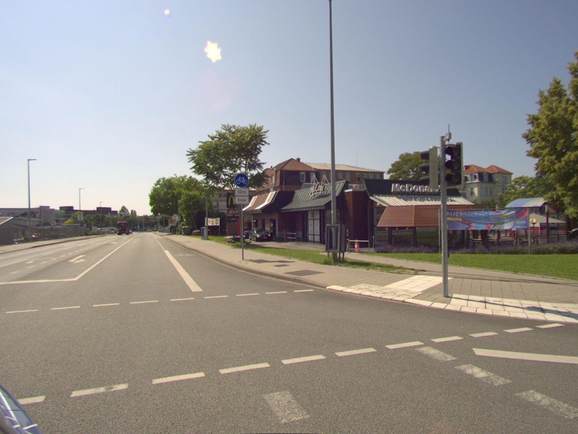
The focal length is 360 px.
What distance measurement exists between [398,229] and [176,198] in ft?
163

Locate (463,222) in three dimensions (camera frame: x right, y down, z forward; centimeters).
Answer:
(845, 26, 1756)

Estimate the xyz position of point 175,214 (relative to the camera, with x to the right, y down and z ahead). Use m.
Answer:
(-22.84, -0.50, 72.07)

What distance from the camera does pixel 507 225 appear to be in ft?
56.6

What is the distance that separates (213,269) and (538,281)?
936 centimetres

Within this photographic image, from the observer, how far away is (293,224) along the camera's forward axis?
39942mm

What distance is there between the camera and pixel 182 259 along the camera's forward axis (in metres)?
16.6

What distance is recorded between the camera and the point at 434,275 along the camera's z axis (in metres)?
9.38

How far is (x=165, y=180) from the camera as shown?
240ft

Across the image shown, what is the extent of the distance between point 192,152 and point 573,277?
22.4 meters

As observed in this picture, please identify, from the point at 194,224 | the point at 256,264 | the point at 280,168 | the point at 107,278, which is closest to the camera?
the point at 107,278

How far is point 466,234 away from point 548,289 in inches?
757

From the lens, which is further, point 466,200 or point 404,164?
point 404,164

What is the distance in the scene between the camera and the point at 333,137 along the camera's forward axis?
40.6 feet

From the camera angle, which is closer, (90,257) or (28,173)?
(90,257)

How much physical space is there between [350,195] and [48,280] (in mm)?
22355

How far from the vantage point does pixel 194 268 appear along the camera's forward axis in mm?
12612

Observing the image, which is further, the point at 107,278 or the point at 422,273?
the point at 107,278

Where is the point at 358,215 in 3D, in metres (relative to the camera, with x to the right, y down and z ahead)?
(5.46, -0.16, 28.53)

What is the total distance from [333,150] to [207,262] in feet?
23.0

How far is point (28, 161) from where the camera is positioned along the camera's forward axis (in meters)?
40.4

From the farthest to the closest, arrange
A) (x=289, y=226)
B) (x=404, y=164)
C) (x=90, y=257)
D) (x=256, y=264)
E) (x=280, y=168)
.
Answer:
(x=280, y=168) > (x=404, y=164) > (x=289, y=226) > (x=90, y=257) > (x=256, y=264)

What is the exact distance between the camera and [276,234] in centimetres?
4026
